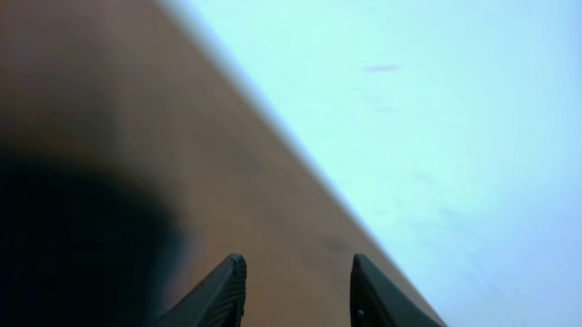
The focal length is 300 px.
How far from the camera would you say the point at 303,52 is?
370mm

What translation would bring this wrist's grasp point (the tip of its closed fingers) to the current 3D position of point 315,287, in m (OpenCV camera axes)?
(0.029, 0.127, 0.288)

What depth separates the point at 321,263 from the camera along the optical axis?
1.353ft

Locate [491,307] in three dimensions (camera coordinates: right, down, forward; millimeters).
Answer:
(426, 309, 628)

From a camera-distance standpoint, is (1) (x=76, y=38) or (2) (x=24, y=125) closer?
(2) (x=24, y=125)

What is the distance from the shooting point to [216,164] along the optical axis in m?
0.326

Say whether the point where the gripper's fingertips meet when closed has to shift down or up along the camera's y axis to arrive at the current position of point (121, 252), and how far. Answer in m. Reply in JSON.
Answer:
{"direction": "down", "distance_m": 0.033}

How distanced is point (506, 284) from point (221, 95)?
0.634 metres

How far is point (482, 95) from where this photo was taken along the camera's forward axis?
361 mm

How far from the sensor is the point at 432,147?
1.366ft

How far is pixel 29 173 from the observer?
0.637 ft

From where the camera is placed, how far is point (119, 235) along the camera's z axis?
0.223 m

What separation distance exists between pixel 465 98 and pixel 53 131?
1.390 feet

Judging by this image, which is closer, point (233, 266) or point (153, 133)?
point (233, 266)

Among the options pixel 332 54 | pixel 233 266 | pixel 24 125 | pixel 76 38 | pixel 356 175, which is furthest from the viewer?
pixel 356 175

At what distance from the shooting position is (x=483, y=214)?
1.552 feet

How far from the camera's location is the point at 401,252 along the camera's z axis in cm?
57.6

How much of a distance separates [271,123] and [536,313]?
677mm

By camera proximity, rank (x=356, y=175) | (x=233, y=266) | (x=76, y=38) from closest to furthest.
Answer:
(x=233, y=266), (x=76, y=38), (x=356, y=175)

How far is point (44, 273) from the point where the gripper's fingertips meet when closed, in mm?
181

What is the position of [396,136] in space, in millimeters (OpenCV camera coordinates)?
(145, -39, 418)

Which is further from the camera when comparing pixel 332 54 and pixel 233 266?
pixel 332 54

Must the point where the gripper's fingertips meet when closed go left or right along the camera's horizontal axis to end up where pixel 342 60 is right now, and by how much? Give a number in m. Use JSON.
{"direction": "right", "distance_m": 0.061}

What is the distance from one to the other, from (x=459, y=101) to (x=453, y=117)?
2.3cm

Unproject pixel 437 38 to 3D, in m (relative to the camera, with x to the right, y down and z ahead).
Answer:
(0.163, -0.142, 0.332)

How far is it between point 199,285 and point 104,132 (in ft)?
0.730

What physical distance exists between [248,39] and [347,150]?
0.210m
